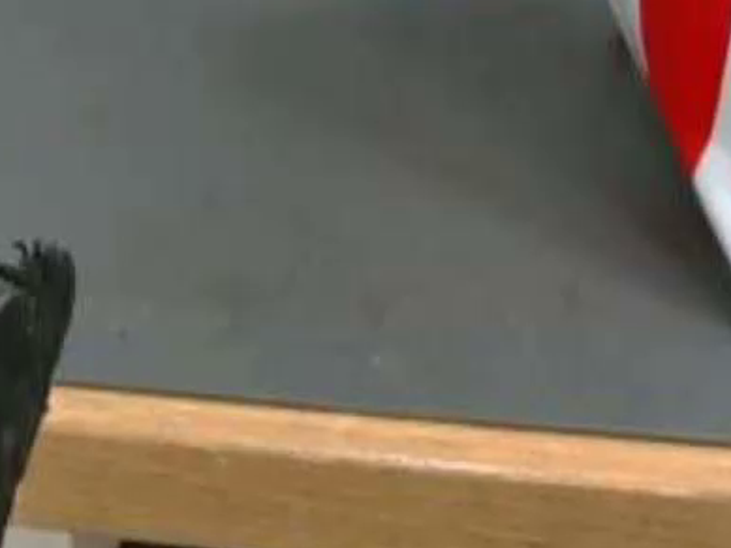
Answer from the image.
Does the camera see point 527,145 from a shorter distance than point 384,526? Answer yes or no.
No.
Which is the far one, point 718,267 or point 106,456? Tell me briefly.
Point 718,267, it's more distant.
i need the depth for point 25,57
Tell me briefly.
The camera is 43 centimeters from point 25,57.
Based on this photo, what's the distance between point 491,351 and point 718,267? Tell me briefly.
Best guess: 9 centimeters.
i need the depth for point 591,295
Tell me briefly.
Looks like 27 centimeters.
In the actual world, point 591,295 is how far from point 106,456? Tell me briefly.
They're about 14 centimeters apart.
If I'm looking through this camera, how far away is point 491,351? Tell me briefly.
25 centimeters from the camera.
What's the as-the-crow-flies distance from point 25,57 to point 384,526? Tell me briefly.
Somewhere around 29 centimeters.
